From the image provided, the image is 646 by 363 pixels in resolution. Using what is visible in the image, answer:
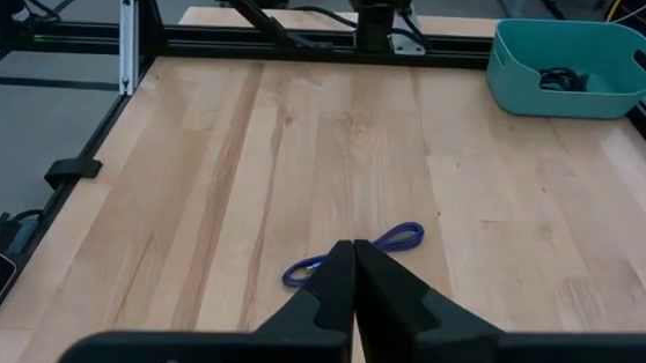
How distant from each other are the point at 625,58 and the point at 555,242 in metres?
0.346

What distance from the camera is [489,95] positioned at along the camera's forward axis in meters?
0.565

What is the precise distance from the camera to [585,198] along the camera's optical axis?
0.434 m

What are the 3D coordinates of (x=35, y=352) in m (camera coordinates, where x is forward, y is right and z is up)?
(0.309, -0.244, -0.145)

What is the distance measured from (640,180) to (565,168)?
0.278ft

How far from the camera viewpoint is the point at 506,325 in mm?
332

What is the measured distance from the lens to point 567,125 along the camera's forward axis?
20.48 inches

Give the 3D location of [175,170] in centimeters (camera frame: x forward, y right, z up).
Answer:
(45.2, -17.8, 1.3)

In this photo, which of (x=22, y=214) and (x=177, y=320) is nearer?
(x=177, y=320)

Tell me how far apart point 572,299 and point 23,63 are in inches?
107.53

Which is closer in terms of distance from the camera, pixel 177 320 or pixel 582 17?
pixel 177 320

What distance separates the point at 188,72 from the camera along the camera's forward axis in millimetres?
597

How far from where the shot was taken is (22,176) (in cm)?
151.5

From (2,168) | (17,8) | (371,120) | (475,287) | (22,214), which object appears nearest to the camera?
(475,287)

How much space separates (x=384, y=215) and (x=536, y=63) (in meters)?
0.396

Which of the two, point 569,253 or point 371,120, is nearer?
point 569,253

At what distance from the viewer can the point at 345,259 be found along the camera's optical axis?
0.091 m

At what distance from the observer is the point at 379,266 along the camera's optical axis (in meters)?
0.087

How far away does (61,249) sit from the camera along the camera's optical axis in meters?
0.376

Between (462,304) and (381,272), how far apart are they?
300 millimetres

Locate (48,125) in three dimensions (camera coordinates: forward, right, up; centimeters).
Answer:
(173.6, -129.0, 26.3)

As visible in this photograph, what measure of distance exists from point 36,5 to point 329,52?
51.1 cm

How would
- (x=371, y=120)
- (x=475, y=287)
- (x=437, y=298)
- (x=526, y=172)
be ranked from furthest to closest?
(x=371, y=120), (x=526, y=172), (x=475, y=287), (x=437, y=298)
